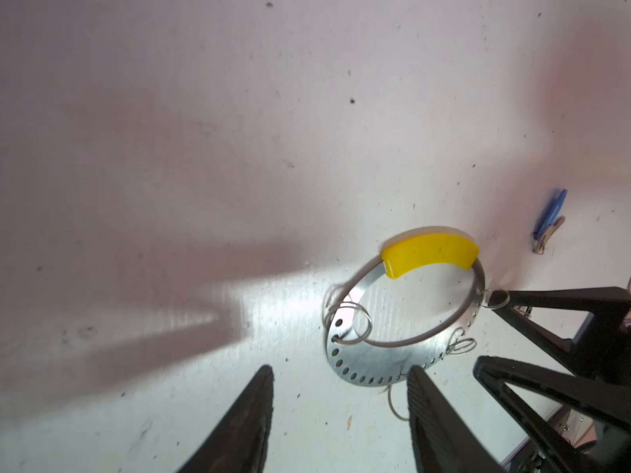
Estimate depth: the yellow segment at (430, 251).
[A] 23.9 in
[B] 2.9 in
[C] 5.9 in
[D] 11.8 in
[C]
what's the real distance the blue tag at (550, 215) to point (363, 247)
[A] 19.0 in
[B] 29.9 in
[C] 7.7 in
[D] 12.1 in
[C]
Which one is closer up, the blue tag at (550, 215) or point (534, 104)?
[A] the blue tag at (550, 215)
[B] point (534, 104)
[B]
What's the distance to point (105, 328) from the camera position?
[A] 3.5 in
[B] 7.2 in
[A]
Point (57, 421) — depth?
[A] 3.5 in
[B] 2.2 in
[A]
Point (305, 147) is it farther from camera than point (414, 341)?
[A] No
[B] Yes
[A]
